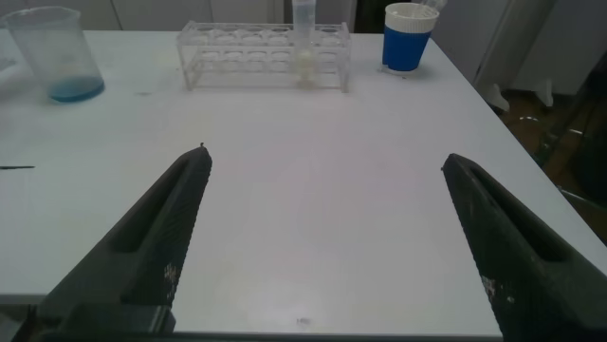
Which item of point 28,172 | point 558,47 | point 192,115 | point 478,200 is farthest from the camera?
point 558,47

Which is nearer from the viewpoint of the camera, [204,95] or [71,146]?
[71,146]

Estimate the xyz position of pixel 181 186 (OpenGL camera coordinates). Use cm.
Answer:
(-3.7, -0.4, -9.4)

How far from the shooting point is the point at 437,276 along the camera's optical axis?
0.785ft

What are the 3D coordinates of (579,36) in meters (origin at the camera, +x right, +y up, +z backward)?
(1.414, 0.700, -1.553)

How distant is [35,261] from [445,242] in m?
0.34

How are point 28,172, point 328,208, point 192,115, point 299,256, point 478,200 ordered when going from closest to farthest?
1. point 478,200
2. point 299,256
3. point 328,208
4. point 28,172
5. point 192,115

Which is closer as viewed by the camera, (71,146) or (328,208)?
(328,208)

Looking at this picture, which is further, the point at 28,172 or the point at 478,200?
the point at 28,172

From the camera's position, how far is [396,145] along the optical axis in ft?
1.18

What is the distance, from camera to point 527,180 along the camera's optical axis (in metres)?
0.32

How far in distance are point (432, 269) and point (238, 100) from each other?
1.063 ft

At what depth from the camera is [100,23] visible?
1270 mm

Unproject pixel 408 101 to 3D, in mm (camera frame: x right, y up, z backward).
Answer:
(152, 104, -435)

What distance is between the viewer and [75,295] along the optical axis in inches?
2.44

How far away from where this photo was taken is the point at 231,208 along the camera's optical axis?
289mm

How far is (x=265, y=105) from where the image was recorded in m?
0.42

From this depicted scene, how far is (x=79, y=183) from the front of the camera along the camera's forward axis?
31.1 cm

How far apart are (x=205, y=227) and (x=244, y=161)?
9.2 centimetres

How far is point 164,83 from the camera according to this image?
46.9cm

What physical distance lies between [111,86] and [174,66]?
0.10m

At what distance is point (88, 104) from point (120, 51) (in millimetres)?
182

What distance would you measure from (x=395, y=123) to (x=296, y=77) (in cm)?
16.6
